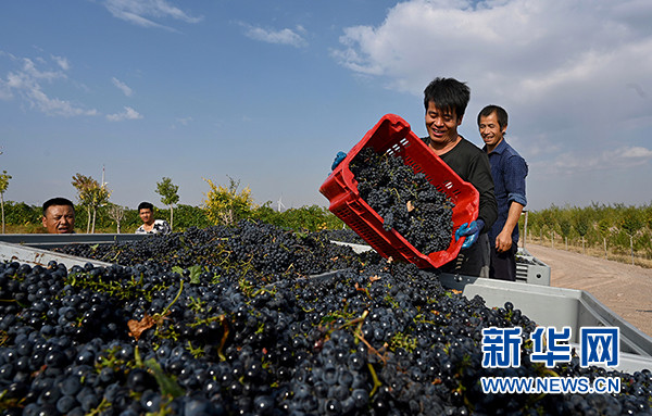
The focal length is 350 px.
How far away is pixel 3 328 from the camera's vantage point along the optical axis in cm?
140

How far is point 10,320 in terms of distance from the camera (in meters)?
1.42

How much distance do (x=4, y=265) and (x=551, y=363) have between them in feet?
8.35

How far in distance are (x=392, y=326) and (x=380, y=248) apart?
151 cm

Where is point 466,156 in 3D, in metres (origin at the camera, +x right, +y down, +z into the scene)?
(1.22, -0.44, 3.05)

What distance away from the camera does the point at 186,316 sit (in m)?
1.32

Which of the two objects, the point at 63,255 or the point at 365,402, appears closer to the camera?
the point at 365,402

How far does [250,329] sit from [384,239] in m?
1.57

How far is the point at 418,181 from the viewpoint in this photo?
2951 mm

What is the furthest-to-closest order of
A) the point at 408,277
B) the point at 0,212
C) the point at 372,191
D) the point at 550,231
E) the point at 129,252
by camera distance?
the point at 550,231, the point at 0,212, the point at 129,252, the point at 372,191, the point at 408,277

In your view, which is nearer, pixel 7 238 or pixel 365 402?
pixel 365 402

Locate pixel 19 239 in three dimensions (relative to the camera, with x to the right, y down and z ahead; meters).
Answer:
(-3.17, 0.33, 3.64)

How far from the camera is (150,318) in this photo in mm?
1378

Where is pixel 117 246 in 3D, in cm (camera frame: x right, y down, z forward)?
(-221, 40, 373)

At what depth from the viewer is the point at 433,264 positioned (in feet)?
8.71

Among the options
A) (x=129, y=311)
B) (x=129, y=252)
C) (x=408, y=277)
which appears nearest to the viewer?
(x=129, y=311)

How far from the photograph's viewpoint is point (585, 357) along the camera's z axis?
1729 mm

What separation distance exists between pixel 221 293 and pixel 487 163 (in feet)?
8.07

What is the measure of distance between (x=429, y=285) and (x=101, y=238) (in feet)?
13.1

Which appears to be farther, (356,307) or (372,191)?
(372,191)

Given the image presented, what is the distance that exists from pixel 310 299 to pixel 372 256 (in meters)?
1.41

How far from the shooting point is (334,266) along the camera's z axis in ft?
10.6

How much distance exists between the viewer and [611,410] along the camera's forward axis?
121 centimetres
